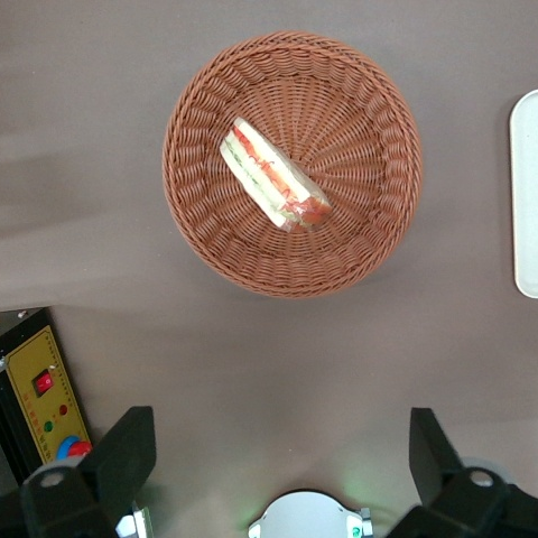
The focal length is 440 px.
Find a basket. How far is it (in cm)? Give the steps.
Position in the image: (198, 214)
Opposite edges: (183, 92), (402, 238)
Apparent size = sqrt((402 - 183)^2 + (238 - 92)^2) = 263 px
Actual size: about 29.0 cm
Distance = focal length * actual size / apparent size = 440 * 29.0 / 263 = 48.5 cm
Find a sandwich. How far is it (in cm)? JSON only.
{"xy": [275, 177], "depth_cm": 44.5}
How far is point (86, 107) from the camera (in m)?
0.519
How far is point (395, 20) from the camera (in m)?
0.492
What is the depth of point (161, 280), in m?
0.588
